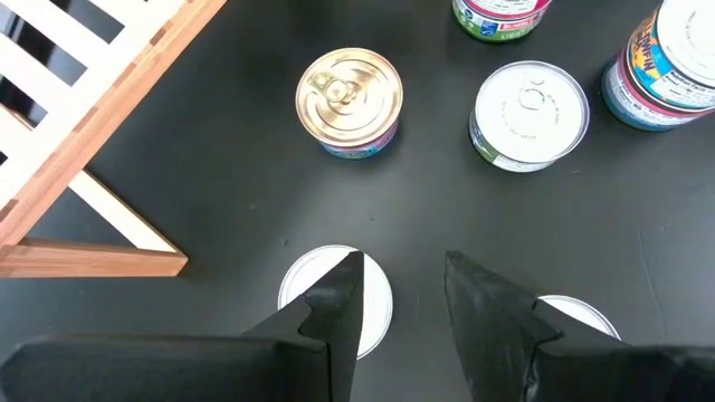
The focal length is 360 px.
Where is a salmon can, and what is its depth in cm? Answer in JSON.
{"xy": [497, 20], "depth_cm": 29.9}
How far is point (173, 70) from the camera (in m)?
0.354
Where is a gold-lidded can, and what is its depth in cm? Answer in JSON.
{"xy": [349, 94], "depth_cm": 28.6}
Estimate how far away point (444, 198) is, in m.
0.309
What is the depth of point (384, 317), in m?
0.264
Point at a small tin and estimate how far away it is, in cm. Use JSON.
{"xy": [530, 113], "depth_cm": 28.2}
